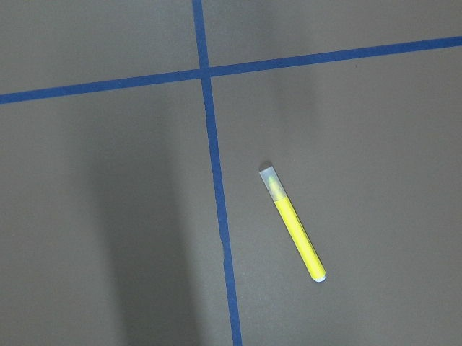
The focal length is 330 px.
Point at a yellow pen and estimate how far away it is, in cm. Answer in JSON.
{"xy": [312, 261], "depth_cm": 36.2}
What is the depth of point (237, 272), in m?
0.369
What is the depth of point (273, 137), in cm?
35.9
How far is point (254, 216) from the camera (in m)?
0.365
